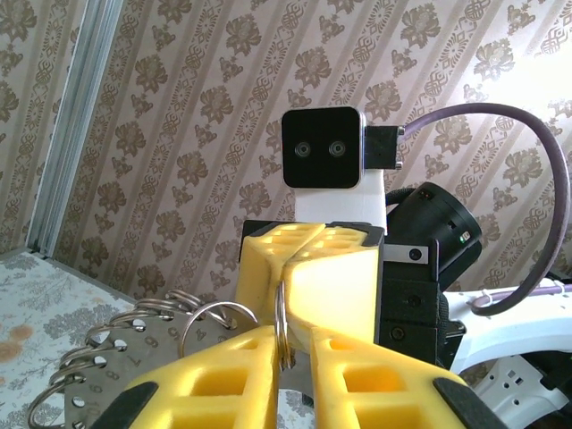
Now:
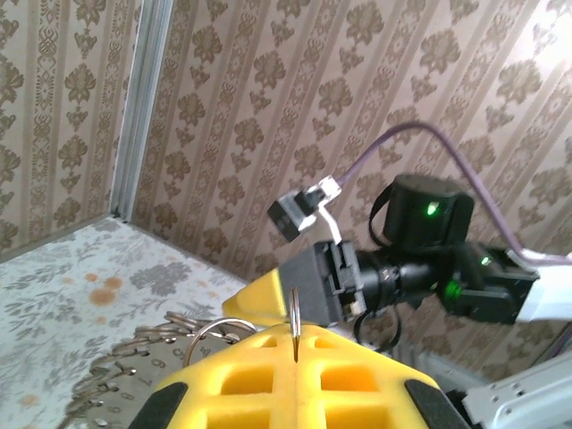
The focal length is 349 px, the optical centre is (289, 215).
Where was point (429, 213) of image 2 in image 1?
moved
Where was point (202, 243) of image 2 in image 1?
[135, 282]
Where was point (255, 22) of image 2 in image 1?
[203, 56]
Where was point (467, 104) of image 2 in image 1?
[408, 151]
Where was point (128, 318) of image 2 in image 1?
[35, 377]
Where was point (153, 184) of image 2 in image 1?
[82, 216]
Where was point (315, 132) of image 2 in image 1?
[262, 170]
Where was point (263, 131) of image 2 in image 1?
[207, 166]
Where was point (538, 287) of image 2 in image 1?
moved
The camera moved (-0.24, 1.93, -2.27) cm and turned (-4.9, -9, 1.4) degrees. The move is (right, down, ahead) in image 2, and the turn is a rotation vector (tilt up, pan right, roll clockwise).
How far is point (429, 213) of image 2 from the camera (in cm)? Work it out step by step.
Same point in image 1: it moved, so can't triangulate
Depth: about 29.1 cm
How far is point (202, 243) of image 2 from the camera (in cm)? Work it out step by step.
Same point in image 1: (135, 282)
Lens distortion: small
Without the rotation = (135, 282) rotated by (4.9, 9, -1.4) degrees = (199, 252)
Shift in y = 252 - 243 = 9 px, too small to triangulate
Depth: about 86.0 cm
